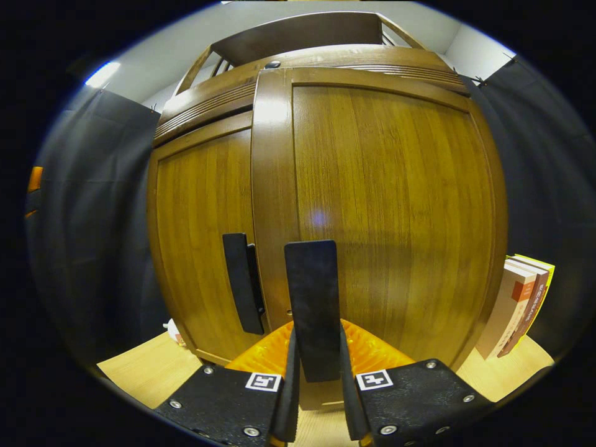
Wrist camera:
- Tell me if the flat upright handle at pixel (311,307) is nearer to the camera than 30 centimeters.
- yep
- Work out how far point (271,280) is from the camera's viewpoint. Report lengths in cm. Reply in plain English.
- Looking through the camera, point (271,280) is about 18.7 centimeters away.
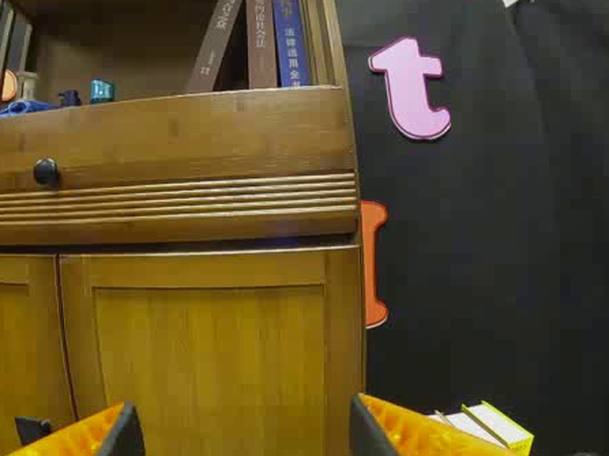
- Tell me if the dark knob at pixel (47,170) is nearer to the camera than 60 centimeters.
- yep
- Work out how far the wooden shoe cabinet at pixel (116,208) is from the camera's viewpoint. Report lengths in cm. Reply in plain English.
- Looking through the camera, the wooden shoe cabinet at pixel (116,208) is about 36.3 centimeters away.
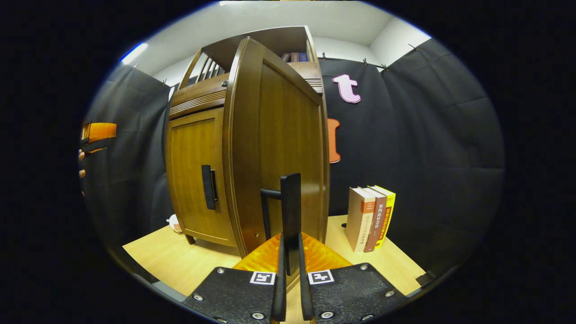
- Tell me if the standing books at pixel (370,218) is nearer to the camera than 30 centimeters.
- nope
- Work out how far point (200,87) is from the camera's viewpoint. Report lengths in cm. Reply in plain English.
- Looking through the camera, point (200,87) is about 37.0 centimeters away.
